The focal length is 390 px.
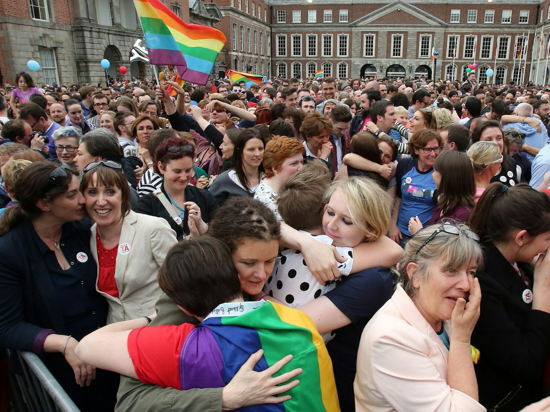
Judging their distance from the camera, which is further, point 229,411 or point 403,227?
point 403,227

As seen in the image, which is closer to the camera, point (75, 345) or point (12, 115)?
point (75, 345)

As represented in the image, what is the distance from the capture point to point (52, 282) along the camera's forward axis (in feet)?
7.52

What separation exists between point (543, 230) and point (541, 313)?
41cm

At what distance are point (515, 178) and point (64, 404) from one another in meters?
4.55

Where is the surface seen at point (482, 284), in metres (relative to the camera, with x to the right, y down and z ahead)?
(0.99, 0.38, 1.89)

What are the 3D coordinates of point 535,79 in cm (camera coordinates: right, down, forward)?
(3506, -1709, 5322)

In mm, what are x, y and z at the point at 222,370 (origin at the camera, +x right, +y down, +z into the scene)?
(-188, 585, 1397)

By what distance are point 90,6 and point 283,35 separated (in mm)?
40709

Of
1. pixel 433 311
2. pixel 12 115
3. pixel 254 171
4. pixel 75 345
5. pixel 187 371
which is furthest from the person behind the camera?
pixel 12 115

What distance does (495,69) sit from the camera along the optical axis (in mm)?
50238

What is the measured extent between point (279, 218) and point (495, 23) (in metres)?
65.2

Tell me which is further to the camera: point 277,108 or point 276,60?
point 276,60

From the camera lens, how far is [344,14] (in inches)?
2281

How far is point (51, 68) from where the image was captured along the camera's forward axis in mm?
22048

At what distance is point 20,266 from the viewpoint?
217cm

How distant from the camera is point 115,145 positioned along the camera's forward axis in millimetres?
3784

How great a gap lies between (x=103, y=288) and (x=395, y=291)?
5.81 ft

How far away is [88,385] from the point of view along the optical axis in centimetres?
217

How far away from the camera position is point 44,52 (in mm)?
21672

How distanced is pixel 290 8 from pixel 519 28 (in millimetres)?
31786

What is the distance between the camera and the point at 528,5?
53.6 m

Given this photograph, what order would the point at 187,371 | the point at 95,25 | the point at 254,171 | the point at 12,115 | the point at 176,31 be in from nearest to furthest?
the point at 187,371, the point at 254,171, the point at 176,31, the point at 12,115, the point at 95,25
